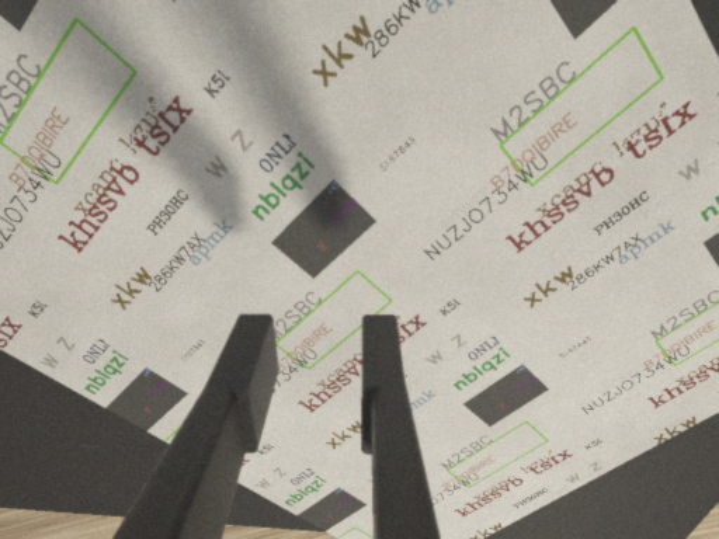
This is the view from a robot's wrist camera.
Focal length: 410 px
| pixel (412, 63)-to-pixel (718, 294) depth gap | 3.3 centimetres. |
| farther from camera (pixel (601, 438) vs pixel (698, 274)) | Pixel (601, 438). |
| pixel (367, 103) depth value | 10.5 centimetres. |
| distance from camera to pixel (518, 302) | 13.4 centimetres. |
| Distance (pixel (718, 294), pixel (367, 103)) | 13.0 centimetres. |
